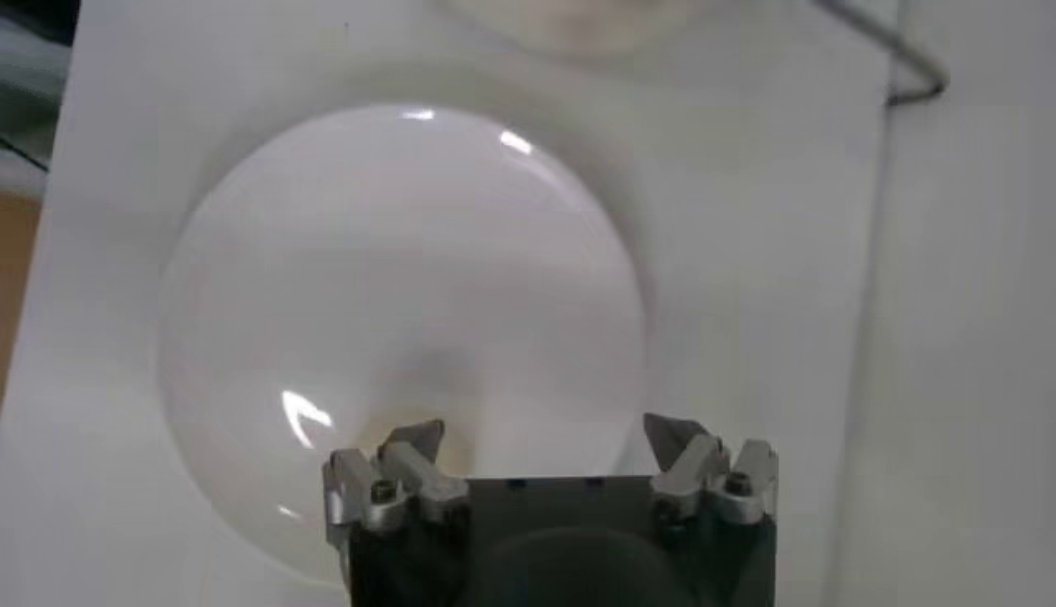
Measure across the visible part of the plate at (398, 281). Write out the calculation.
Actual span ≈ 31.0 cm
Opposite edges: (167, 415), (614, 234)
Apparent span = sqrt((614 - 167)^2 + (415 - 234)^2) = 482 px
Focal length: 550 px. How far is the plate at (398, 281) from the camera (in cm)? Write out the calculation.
Depth = focal length * actual span / apparent span = 550 * 31.0 / 482 = 35.4 cm
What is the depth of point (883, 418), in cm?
41.7
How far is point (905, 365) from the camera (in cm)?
40.6
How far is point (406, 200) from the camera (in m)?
0.370
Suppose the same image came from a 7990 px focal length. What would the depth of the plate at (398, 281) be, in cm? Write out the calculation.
Depth = focal length * actual span / apparent span = 7990 * 31.0 / 482 = 513.9 cm
